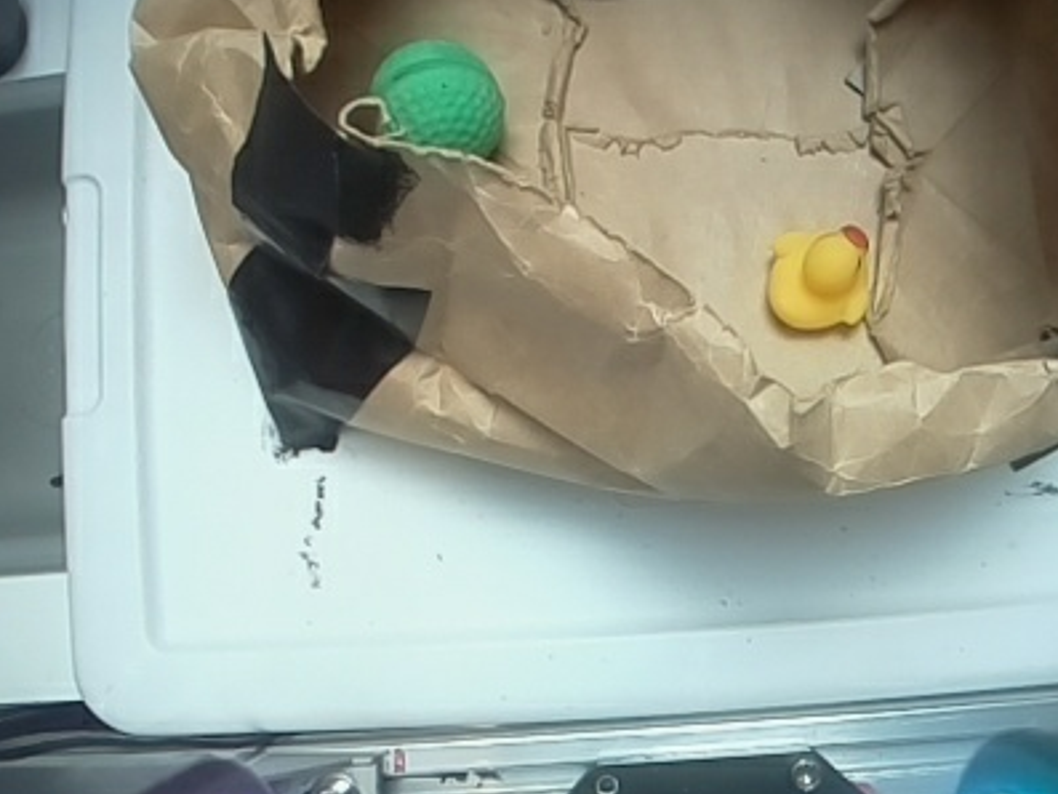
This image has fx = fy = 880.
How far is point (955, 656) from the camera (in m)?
0.28
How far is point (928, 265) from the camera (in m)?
0.29
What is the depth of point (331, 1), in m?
0.30
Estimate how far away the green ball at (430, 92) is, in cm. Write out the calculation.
Physical size: about 3.9 cm
Edges: (373, 82), (504, 107)
Size in pixels = sqrt((504 - 373)^2 + (107 - 82)^2) = 133 px
Depth = focal length * physical size / size in pixels = 880 * 3.9 / 133 = 25.8 cm
